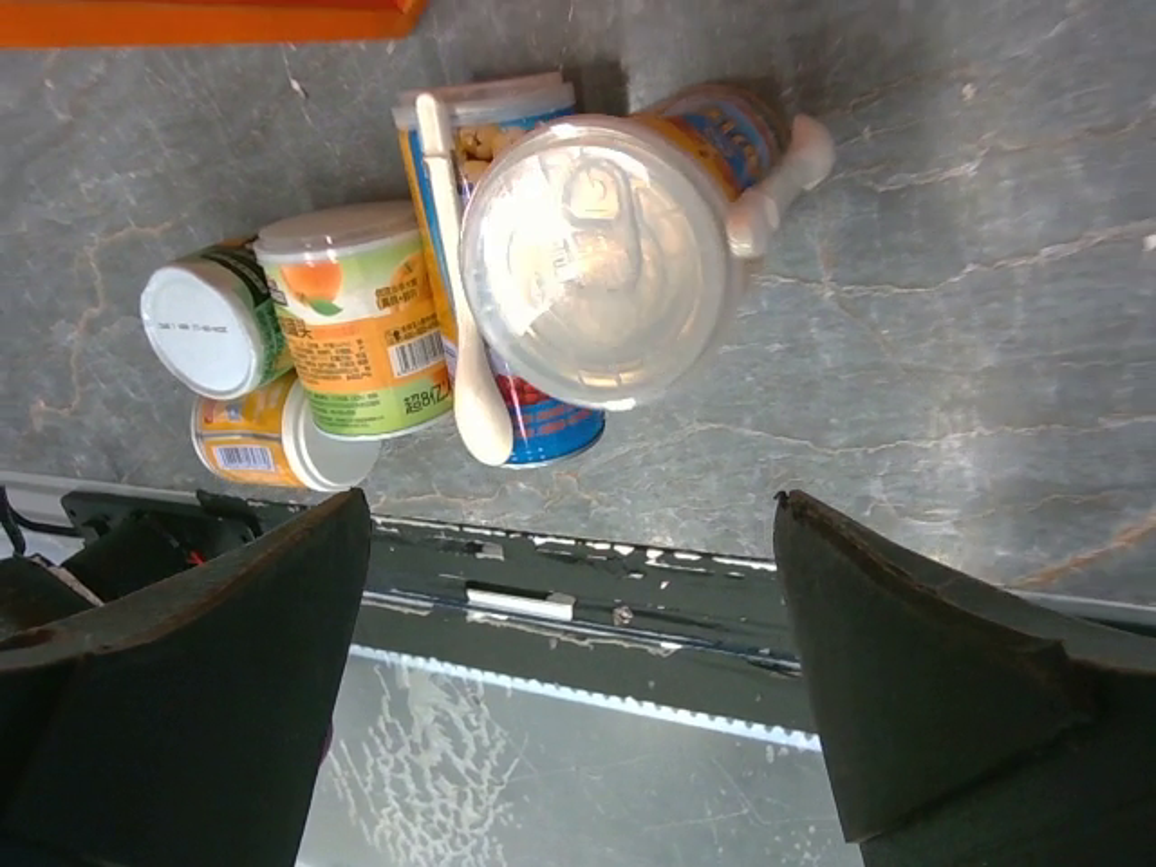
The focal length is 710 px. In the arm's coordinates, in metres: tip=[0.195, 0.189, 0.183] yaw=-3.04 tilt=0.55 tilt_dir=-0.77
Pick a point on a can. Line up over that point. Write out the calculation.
Can: at (347, 275)
Going straight down, the gripper lands at: (725, 297)
Error right in the image: about -0.133 m
Error up in the image: about 0.015 m
Image right, in the arm's axes = (cos(yaw), sin(yaw)) = (cos(-3.04), sin(-3.04)) = (-0.995, -0.101)
Image up, in the arm's axes = (-sin(yaw), cos(yaw)) = (0.101, -0.995)
Move = error right * image right + error up * image up = -0.133 * (-0.995, -0.101) + 0.015 * (0.101, -0.995) = (0.134, -0.001) m
Target = tip + move = (0.195, 0.189) + (0.134, -0.001) = (0.329, 0.188) m
Length of the move = sqrt(0.134^2 + (-0.001)^2) = 0.134 m
Lined up before moving (within 0.02 m)? 0.134 >= 0.02, so no
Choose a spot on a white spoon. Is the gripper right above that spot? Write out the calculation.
White spoon: at (479, 407)
Going straight down, the gripper lands at: (725, 297)
Error right in the image: about -0.074 m
Error up in the image: about -0.028 m
Image right, in the arm's axes = (cos(yaw), sin(yaw)) = (cos(-3.04), sin(-3.04)) = (-0.995, -0.101)
Image up, in the arm's axes = (-sin(yaw), cos(yaw)) = (0.101, -0.995)
Move = error right * image right + error up * image up = -0.074 * (-0.995, -0.101) + (-0.028) * (0.101, -0.995) = (0.071, 0.035) m
Target = tip + move = (0.195, 0.189) + (0.071, 0.035) = (0.266, 0.224) m
Length of the move = sqrt(0.071^2 + 0.035^2) = 0.079 m
Lined up (within 0.02 m)? 0.079 >= 0.02, so no
